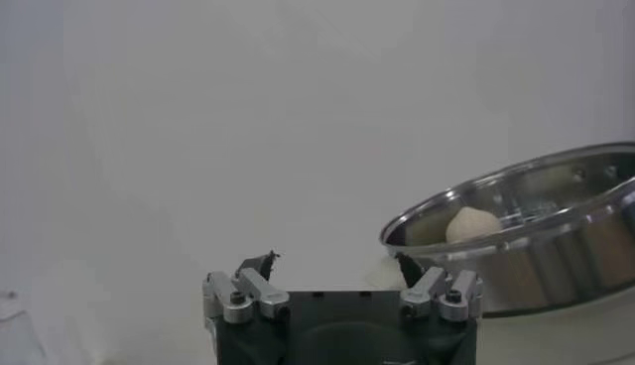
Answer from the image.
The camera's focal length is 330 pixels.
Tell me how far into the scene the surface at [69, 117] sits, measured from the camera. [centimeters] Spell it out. Sixty-one centimetres
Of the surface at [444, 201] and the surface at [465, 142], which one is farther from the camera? The surface at [465, 142]
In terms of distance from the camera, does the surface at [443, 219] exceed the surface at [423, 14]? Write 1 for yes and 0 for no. 0
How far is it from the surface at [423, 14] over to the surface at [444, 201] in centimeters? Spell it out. Forty-one centimetres
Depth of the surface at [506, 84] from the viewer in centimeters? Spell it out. Sixty-nine centimetres
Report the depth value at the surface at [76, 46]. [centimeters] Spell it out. Sixty-one centimetres
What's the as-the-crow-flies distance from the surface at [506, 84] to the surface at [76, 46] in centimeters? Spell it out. Eighty-six centimetres
